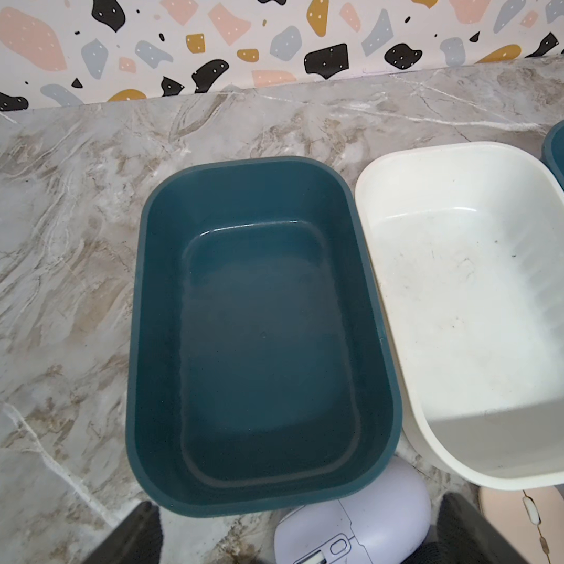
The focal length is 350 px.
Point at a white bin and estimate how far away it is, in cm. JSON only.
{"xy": [494, 315], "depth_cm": 30.1}
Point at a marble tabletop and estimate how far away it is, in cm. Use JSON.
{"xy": [14, 249], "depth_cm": 33.6}
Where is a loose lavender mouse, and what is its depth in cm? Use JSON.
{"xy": [344, 538], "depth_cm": 20.8}
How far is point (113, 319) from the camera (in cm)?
30.7
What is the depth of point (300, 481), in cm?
24.4
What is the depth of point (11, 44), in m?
0.377
